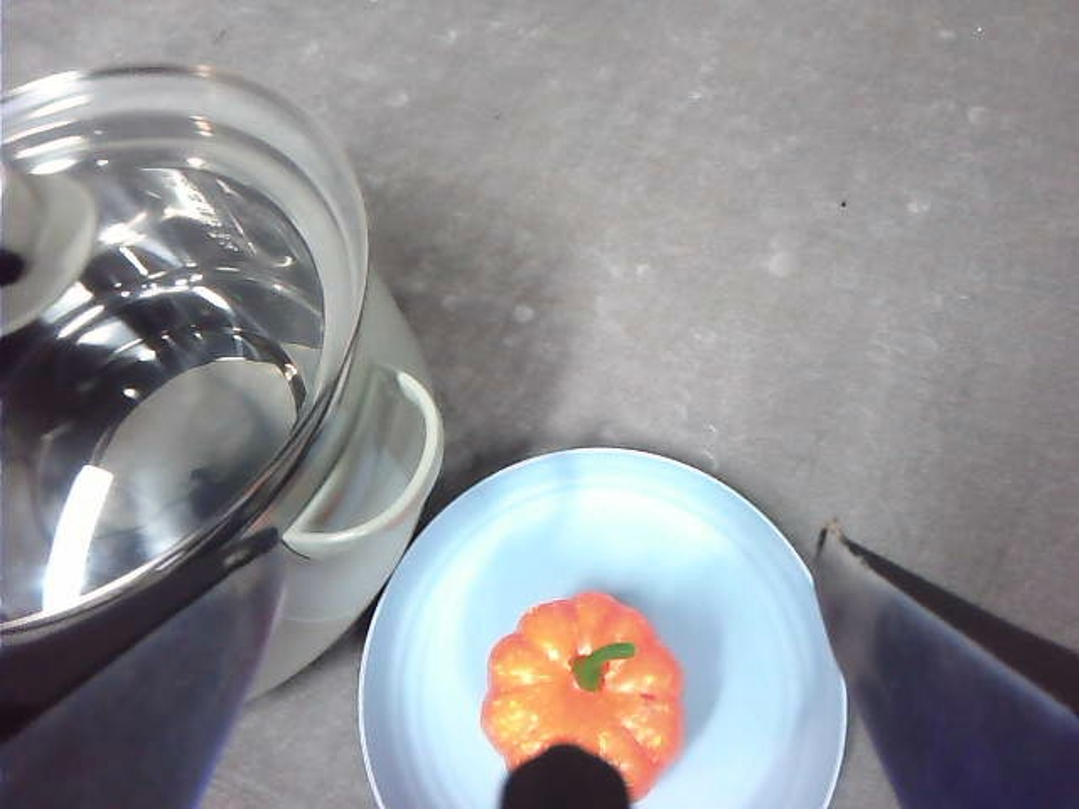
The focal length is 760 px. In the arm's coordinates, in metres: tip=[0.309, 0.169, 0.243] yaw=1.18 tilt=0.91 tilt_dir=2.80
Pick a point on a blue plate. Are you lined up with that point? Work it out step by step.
Blue plate: pixel (742, 590)
Where the gripper would land if lowered straight down: (576, 708)
Error right in the image ≈ 0.074 m
Error up in the image ≈ 0.056 m
Image right, in the arm's axes = (cos(yaw), sin(yaw)) = (cos(1.18), sin(1.18)) = (0.381, 0.925)
Image up, in the arm's axes = (-sin(yaw), cos(yaw)) = (-0.925, 0.381)
Move = error right × image right + error up × image up = 0.074 × (0.381, 0.925) + 0.056 × (-0.925, 0.381) = (-0.024, 0.090) m
Goal = tip + move = (0.309, 0.169) + (-0.024, 0.090) = (0.285, 0.259) m
Distance to move = √((-0.024)² + 0.090²) = 0.093 m
Lined up (within 0.02 m)? 0.093 ≥ 0.02, so no
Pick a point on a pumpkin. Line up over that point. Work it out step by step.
Pumpkin: pixel (582, 695)
Where the gripper would land if lowered straight down: (576, 708)
Error right in the image ≈ 0.002 m
Error up in the image ≈ 0.004 m
Image right, in the arm's axes = (cos(yaw), sin(yaw)) = (cos(1.18), sin(1.18)) = (0.381, 0.925)
Image up, in the arm's axes = (-sin(yaw), cos(yaw)) = (-0.925, 0.381)
Move = error right × image right + error up × image up = 0.002 × (0.381, 0.925) + 0.004 × (-0.925, 0.381) = (-0.003, 0.003) m
Goal = tip + move = (0.309, 0.169) + (-0.003, 0.003) = (0.306, 0.172) m
Distance to move = √((-0.003)² + 0.003²) = 0.004 m
Already lined up (within 0.02 m)? 0.004 < 0.02, so yes
